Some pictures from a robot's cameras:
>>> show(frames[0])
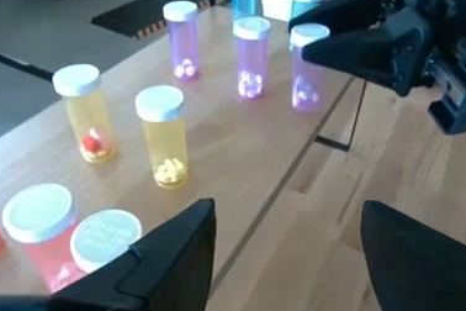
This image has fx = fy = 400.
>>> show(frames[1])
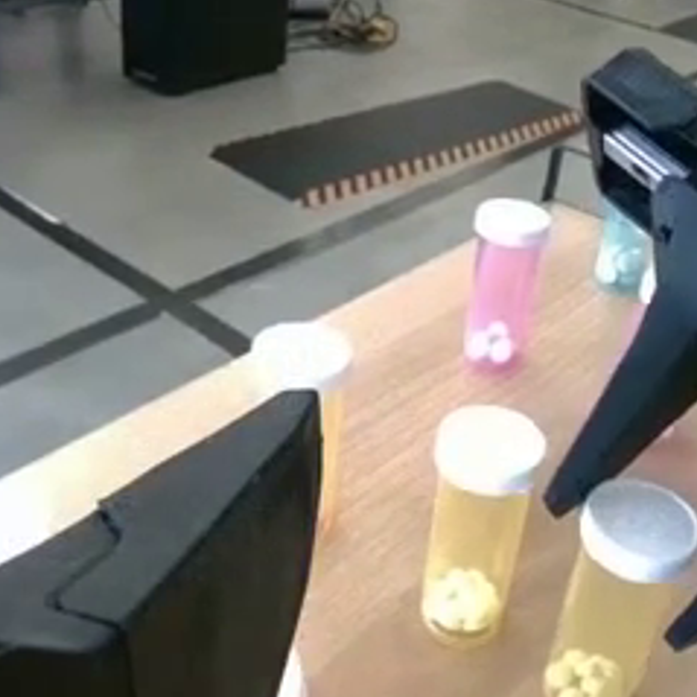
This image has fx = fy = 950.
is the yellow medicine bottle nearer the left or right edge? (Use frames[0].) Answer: left
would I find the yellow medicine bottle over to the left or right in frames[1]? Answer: right
